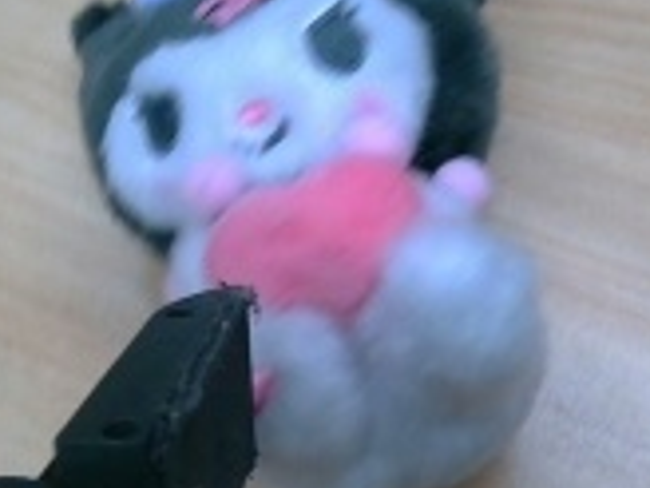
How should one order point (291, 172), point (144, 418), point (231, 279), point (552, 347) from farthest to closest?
point (552, 347) > point (291, 172) > point (231, 279) > point (144, 418)

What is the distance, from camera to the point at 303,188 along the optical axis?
0.12 m

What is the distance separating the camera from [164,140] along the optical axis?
0.14 m

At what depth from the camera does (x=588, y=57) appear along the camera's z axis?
0.642 feet

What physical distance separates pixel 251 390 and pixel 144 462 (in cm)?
2.7

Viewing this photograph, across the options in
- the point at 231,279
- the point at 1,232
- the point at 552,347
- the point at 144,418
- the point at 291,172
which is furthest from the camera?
the point at 1,232

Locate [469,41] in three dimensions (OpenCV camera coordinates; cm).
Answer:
(2.4, -3.3, 14.4)

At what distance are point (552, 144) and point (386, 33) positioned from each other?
0.208ft

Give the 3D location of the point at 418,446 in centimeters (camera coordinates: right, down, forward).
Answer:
(1.3, 2.8, 11.8)

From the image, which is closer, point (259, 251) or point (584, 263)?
point (259, 251)

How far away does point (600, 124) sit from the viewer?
0.18m

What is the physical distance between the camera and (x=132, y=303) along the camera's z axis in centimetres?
17.0

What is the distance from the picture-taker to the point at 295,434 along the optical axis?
0.330 ft

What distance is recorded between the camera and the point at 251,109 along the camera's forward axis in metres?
0.13

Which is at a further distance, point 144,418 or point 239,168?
point 239,168

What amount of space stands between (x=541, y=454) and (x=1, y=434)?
0.10 m

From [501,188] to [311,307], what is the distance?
0.08 metres

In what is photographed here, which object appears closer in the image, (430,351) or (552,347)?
(430,351)

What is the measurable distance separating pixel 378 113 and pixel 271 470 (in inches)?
2.16

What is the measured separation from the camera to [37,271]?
17.6cm

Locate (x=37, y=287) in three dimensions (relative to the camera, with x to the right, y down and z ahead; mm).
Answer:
(-56, 9, 174)

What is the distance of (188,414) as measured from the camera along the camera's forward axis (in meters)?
0.07

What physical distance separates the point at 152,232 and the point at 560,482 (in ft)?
0.27
